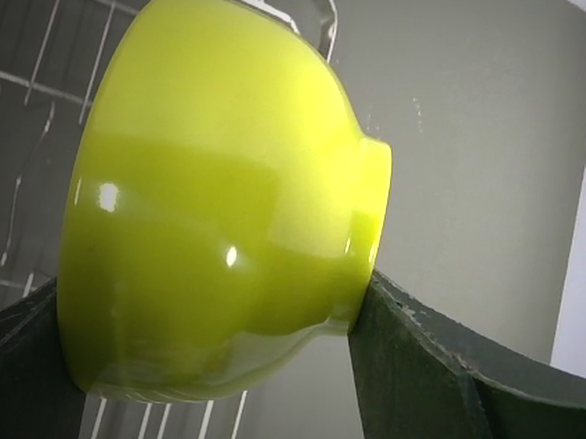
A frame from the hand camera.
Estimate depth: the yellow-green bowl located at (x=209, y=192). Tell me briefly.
It's roughly 3.9 inches from the lens.

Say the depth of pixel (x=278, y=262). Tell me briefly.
The camera is 4.2 inches from pixel (x=278, y=262).

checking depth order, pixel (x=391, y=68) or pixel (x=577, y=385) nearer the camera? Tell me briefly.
Pixel (x=577, y=385).

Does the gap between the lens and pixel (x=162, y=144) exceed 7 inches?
Nope.

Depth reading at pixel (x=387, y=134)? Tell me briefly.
It's 17.0 inches away.

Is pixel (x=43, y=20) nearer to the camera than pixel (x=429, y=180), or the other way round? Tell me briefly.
I'd say pixel (x=43, y=20).

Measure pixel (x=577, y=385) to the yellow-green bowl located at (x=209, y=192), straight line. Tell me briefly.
About 2.5 inches, straight-line.

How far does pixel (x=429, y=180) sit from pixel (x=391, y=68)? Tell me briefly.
It's about 3.8 inches.

